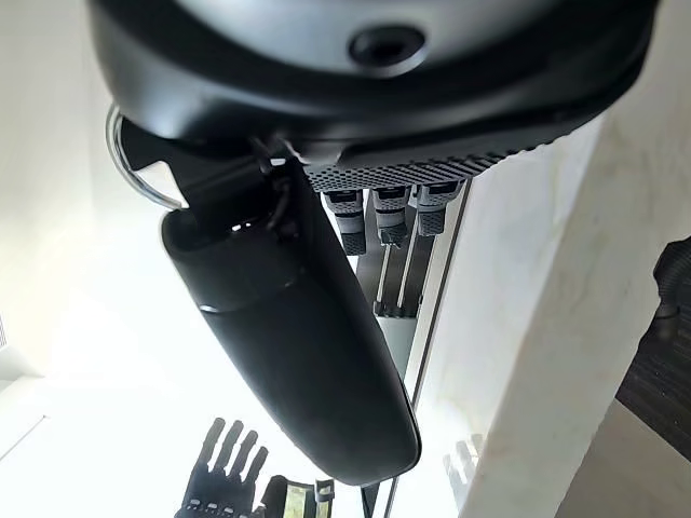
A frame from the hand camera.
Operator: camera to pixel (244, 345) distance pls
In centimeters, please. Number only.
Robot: 6.6
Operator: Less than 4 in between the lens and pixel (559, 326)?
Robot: no
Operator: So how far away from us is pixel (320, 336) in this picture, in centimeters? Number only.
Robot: 6.6
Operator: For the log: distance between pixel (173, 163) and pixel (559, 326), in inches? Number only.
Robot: 7.1
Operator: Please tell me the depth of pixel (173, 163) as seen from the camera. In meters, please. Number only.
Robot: 0.058
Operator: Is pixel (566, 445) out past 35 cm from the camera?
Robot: no
